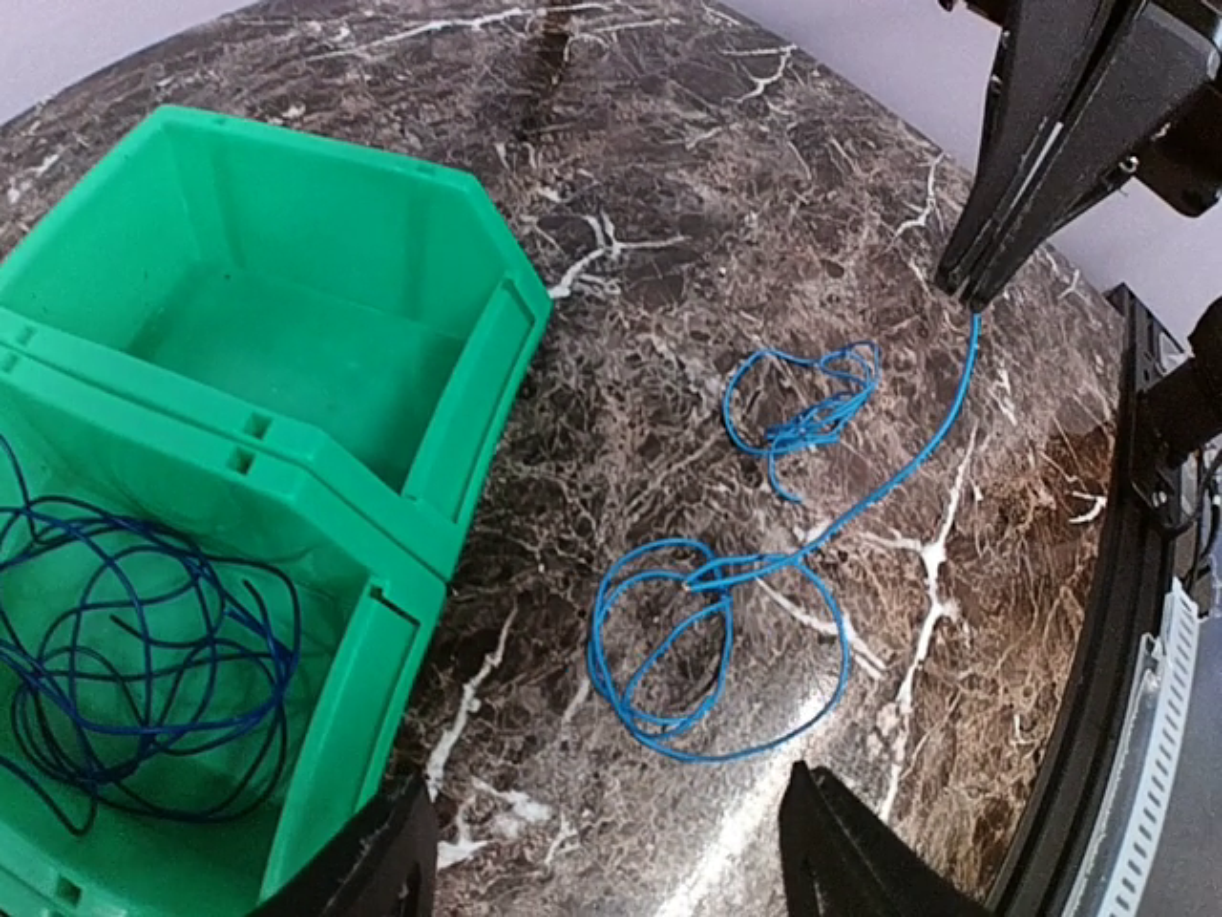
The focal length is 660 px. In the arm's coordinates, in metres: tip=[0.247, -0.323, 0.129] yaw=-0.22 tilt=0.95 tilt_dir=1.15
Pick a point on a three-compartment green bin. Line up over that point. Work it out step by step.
Three-compartment green bin: at (270, 329)
Where the gripper would land: (510, 799)
Error right in the image ≈ -0.112 m
Error up in the image ≈ 0.172 m
Image right, in the arm's axes = (cos(yaw), sin(yaw)) = (cos(-0.22), sin(-0.22)) = (0.976, -0.218)
Image up, in the arm's axes = (-sin(yaw), cos(yaw)) = (0.218, 0.976)
Move = error right * image right + error up * image up = -0.112 * (0.976, -0.218) + 0.172 * (0.218, 0.976) = (-0.072, 0.192) m
New position = tip + move = (0.247, -0.323) + (-0.072, 0.192) = (0.175, -0.131) m
Length of the move = sqrt((-0.072)^2 + 0.192^2) = 0.205 m
Lined up already (within 0.02 m)? 0.205 >= 0.02, so no
